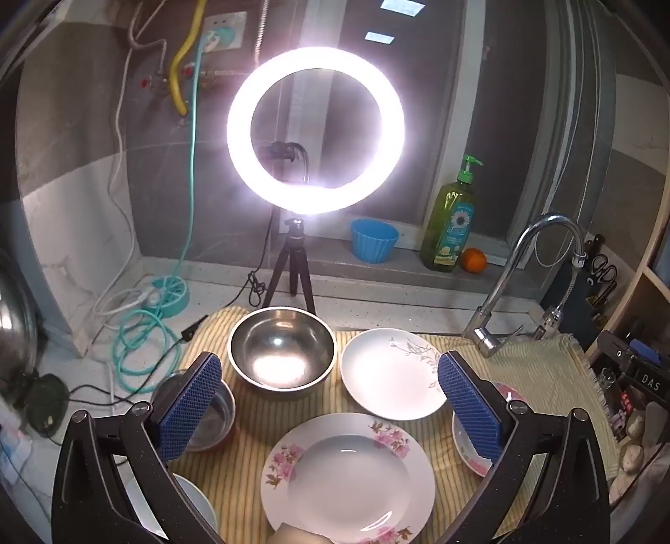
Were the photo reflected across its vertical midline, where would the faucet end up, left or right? left
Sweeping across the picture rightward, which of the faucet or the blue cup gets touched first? the blue cup
